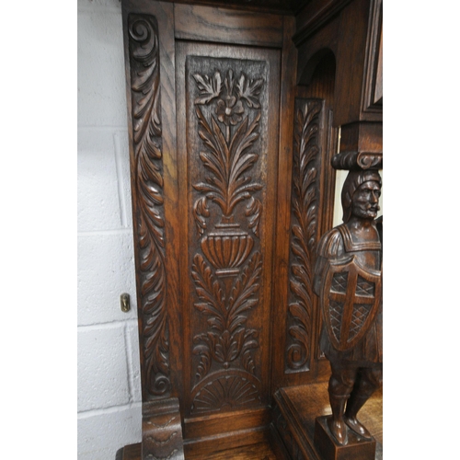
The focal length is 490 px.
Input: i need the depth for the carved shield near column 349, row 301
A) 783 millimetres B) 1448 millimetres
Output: A
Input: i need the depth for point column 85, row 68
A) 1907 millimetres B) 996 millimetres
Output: B
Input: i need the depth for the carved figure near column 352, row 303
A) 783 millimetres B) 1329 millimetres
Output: A
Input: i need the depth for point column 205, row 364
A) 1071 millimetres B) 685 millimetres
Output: A
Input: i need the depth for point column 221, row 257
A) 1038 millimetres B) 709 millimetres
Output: A
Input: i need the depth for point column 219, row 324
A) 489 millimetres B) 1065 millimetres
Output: B
